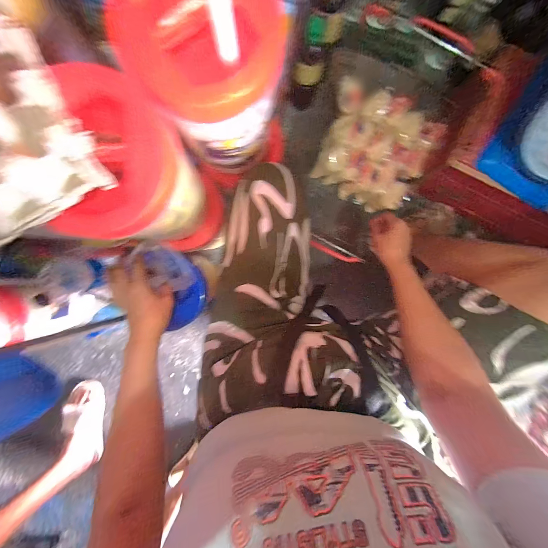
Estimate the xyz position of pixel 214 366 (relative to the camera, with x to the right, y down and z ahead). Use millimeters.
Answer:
(-90, 140, 369)

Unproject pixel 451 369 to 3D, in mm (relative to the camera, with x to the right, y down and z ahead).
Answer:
(213, 115, 293)

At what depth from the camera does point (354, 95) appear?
0.62 m

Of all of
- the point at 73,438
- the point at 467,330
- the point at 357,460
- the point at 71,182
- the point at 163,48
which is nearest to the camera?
the point at 357,460

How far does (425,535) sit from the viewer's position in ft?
0.47

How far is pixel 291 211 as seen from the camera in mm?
386

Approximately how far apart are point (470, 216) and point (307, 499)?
78.9 centimetres

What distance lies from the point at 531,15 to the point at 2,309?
123.3 centimetres

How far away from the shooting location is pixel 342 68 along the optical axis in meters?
0.59

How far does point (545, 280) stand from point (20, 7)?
831 mm

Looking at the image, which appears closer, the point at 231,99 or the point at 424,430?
the point at 231,99

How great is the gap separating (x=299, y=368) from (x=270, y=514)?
15.0cm

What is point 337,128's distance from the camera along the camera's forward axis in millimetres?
634

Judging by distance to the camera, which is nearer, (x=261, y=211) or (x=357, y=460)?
(x=357, y=460)

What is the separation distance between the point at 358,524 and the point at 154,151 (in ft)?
1.15

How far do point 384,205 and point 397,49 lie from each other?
44.2cm

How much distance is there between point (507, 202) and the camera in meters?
0.58

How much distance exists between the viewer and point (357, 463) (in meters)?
0.18

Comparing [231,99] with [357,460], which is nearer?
[357,460]

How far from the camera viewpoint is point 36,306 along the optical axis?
54.5cm

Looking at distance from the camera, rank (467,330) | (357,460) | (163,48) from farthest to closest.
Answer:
(467,330) → (163,48) → (357,460)

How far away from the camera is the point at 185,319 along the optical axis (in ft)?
1.60

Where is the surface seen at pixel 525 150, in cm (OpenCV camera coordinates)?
(51.4, -25.1, 49.7)
